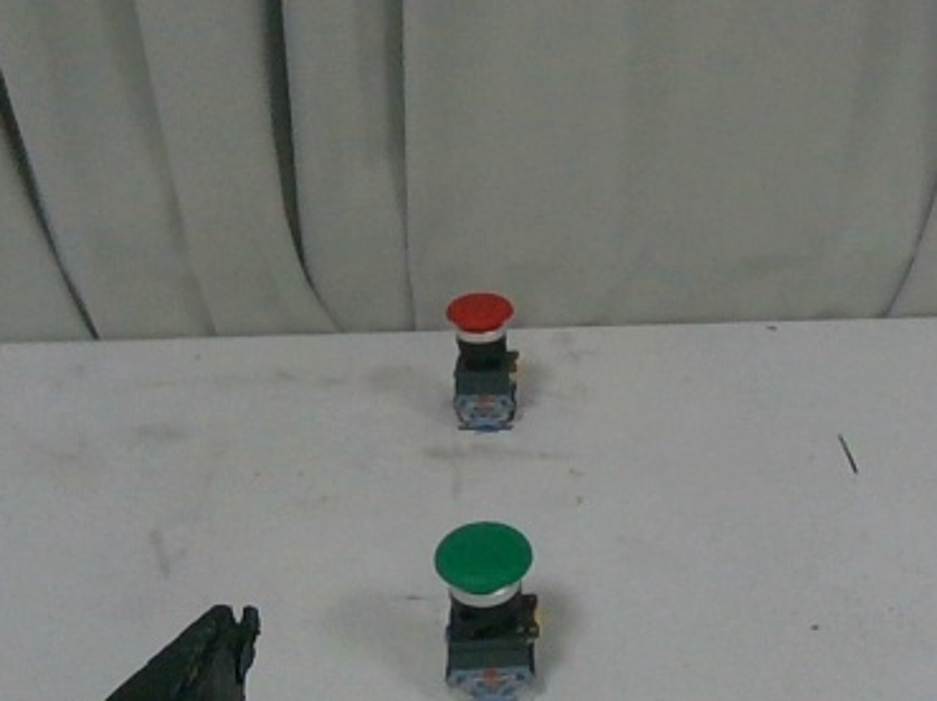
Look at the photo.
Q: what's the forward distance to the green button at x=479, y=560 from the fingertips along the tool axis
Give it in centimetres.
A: 22.5
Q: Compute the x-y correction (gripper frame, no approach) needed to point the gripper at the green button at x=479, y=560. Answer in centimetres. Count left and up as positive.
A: (3.1, -18.3)
